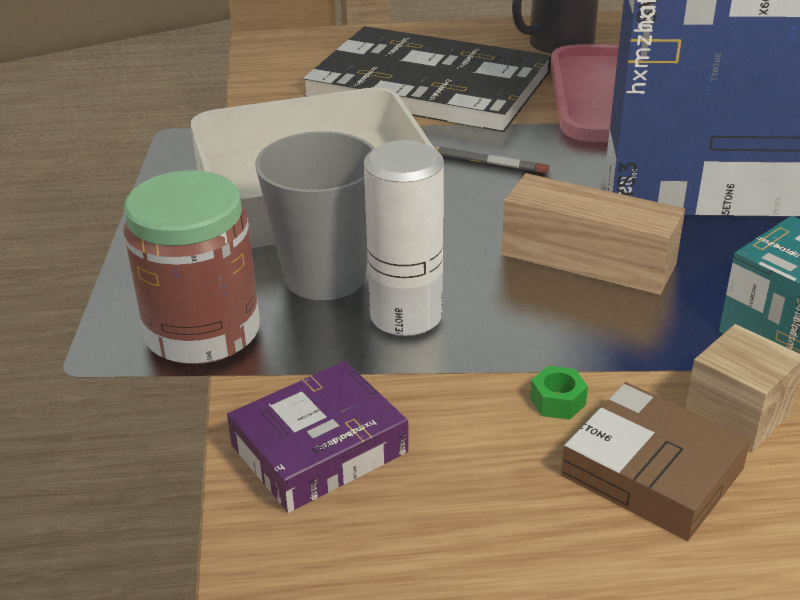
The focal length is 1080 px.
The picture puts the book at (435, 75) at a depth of 1089 mm.
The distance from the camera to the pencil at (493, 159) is 975 mm.
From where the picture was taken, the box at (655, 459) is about 637 mm away.
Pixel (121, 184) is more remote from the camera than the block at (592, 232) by 1904 mm.
